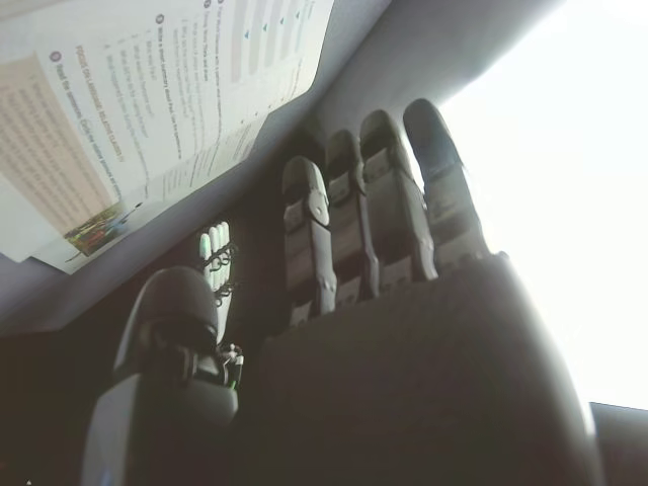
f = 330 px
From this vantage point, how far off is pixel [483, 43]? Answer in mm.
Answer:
Close to 342 mm.
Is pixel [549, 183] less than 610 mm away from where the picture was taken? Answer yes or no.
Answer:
Yes
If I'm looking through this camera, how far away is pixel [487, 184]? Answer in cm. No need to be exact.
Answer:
Roughly 44 cm.
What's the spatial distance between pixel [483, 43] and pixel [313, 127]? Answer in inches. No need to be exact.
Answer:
That's roughly 12 in.
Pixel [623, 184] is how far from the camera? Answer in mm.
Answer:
Pixel [623, 184] sits about 357 mm away.
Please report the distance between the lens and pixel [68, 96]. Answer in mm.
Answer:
I'd say 142 mm.
